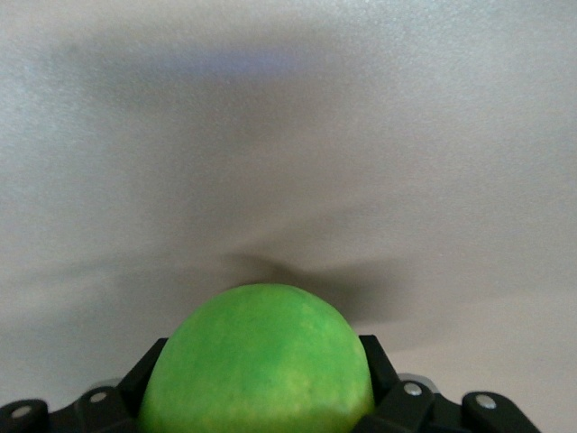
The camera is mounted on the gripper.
[request] Tell me how far it is between the surface at (489, 164) and the surface at (248, 409).
[1] 4.9 in
[2] 2.3 in
[3] 10.7 in
[reply] [1] 4.9 in
[request] Can you tell me whether the surface at (203, 130) or the surface at (387, 417) is closer to the camera?
[1] the surface at (387, 417)
[2] the surface at (203, 130)
[reply] [1] the surface at (387, 417)
[request] Would you say the surface at (501, 199) lies more than 2 in from where the camera is?
[1] No
[2] Yes
[reply] [2] Yes
[request] Is distance camera to the surface at (495, 92) smaller than 10 in?
[1] Yes
[2] No
[reply] [1] Yes
[request] Relative to the camera, is the surface at (248, 409) farther off than the surface at (389, 14)?
[1] Yes
[2] No
[reply] [2] No
[request] Let me know the depth of the surface at (489, 164).
[1] 5.4 in
[2] 1.1 in
[3] 2.5 in
[4] 0.5 in
[reply] [1] 5.4 in
[request] Estimate how far the surface at (501, 199) lies from the surface at (387, 417) in the physical scene.
[1] 0.9 in
[2] 2.5 in
[3] 4.0 in
[4] 1.5 in
[reply] [3] 4.0 in
